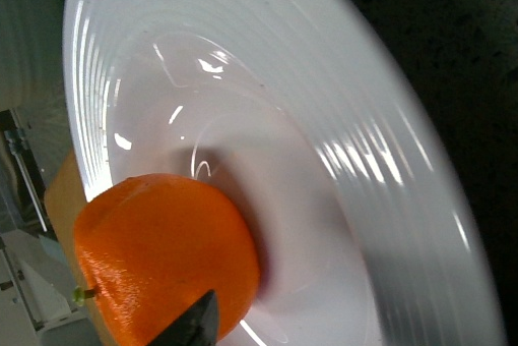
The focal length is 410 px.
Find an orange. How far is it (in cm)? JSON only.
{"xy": [162, 239], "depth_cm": 13.3}
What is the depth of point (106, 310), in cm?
13.9
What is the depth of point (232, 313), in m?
0.149
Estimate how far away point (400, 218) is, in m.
0.070
